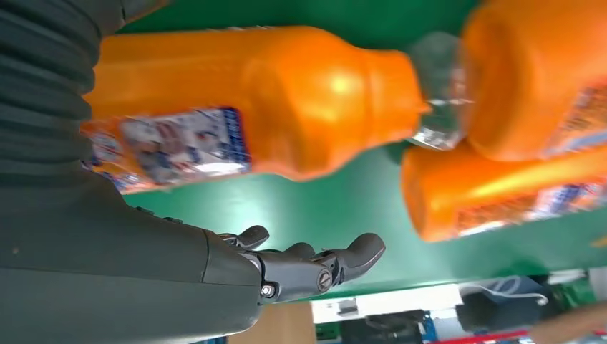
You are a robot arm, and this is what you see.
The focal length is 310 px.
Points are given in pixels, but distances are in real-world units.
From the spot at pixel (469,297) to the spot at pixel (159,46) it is 114.6 cm.
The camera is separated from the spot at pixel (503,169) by 24.6 cm.
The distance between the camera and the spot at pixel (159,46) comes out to 17.4 cm.
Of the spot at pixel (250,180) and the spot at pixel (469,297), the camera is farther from the spot at pixel (469,297).
